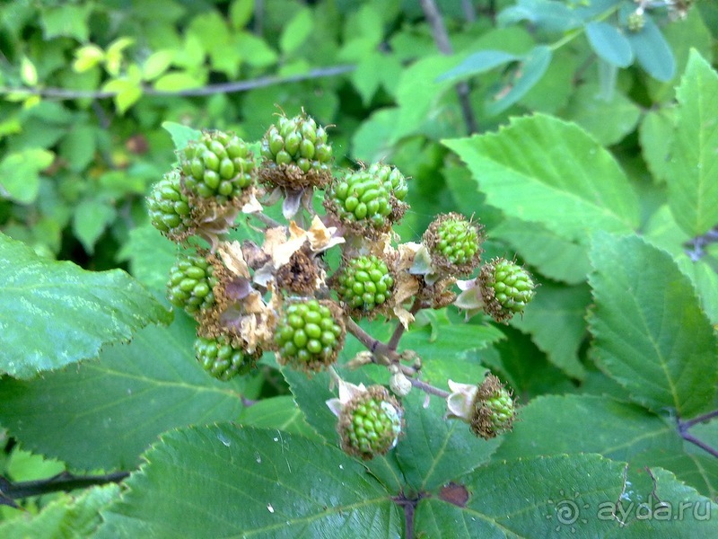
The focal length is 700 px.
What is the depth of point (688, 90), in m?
0.165
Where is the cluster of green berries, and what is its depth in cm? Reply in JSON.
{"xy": [370, 423], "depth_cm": 11.1}
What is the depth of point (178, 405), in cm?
14.9
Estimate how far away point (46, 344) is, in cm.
11.6
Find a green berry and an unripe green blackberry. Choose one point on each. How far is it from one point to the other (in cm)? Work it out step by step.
Green berry: at (216, 166), depth ≈ 11.1 cm
Unripe green blackberry: at (296, 153), depth ≈ 11.8 cm
Gap in the image plane ≈ 1.2 cm
Depth gap = 11.8 - 11.1 = 0.7 cm
Straight-line distance = sqrt(gap in the image plane^2 + depth gap^2) = sqrt(1.2^2 + 0.7^2) = 1.4 cm
